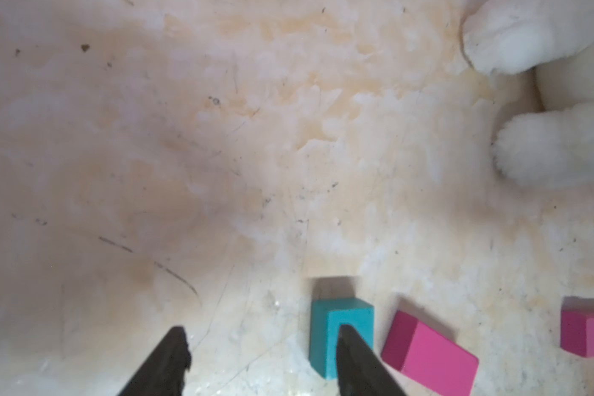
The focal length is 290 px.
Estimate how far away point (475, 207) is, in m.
0.201
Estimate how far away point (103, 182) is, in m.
0.116
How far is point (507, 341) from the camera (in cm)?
20.8
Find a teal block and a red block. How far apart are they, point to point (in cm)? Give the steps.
Teal block: pixel (336, 311), depth ≈ 13.9 cm
Red block: pixel (417, 350), depth ≈ 15.5 cm
Gap in the image plane ≈ 5.5 cm
Depth gap = 15.5 − 13.9 = 1.6 cm
Straight-line distance = √(gap in the image plane² + depth gap²) = √(5.5² + 1.6²) = 5.7 cm
